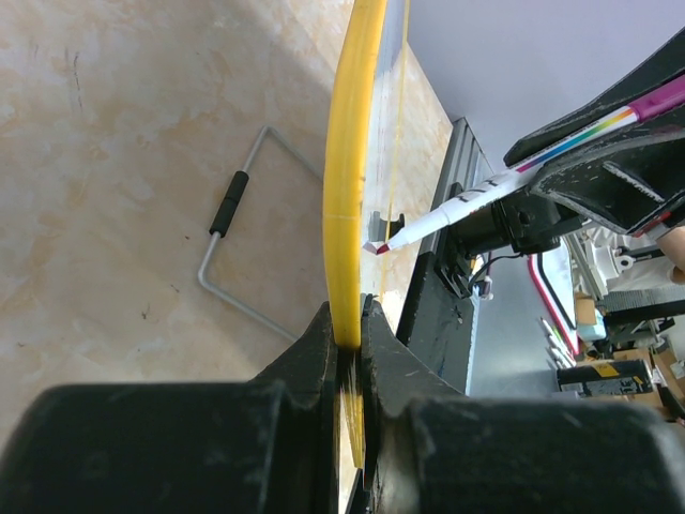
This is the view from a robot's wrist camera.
Depth to the point at 404,358, please. (in inches) Reply in plain English.
=> Estimated at 3.6 inches.
Give me the range from the camera to the point at 637,164. (in inches) Reply in plain English.
=> Close to 7.6 inches.
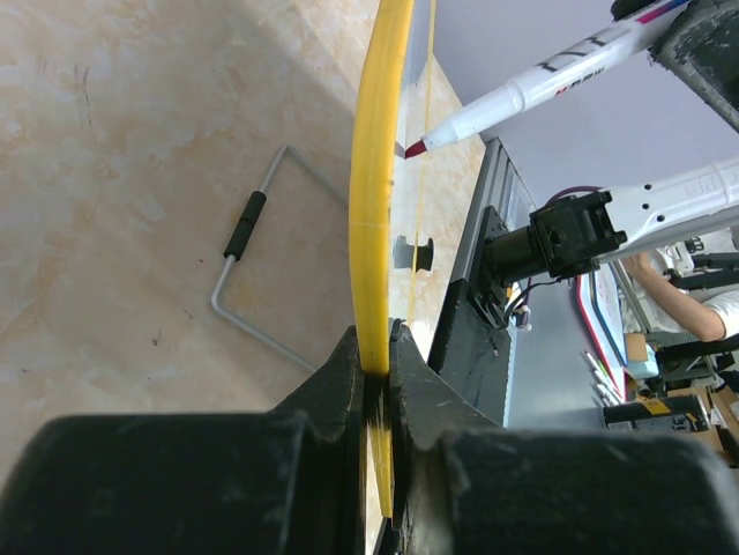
Depth to the point at 319,21, please. (in inches) Reply in plain English.
=> Estimated at 17.2 inches.
Give me the range from the camera to the point at 519,176. (in inches) Reply in plain English.
=> Close to 32.4 inches.
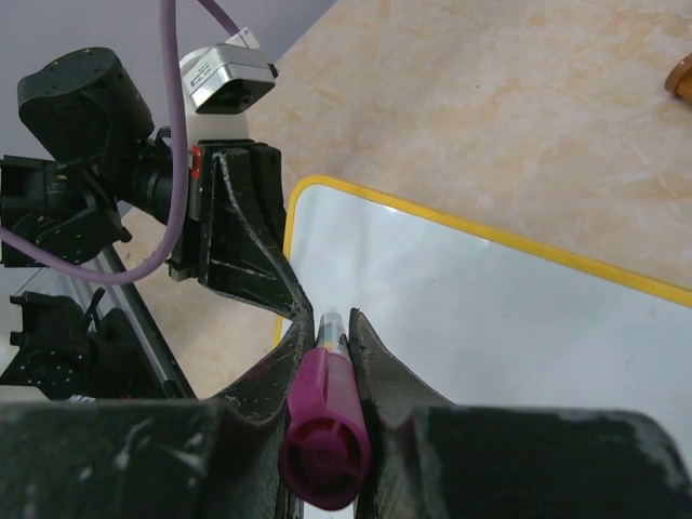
Depth to the point at 251,436, please. (in inches) Reply in plain English.
=> Estimated at 1.8 inches.
Give me the range from the camera to the point at 173,75. (in inches) Reply in plain English.
=> Close to 7.6 inches.
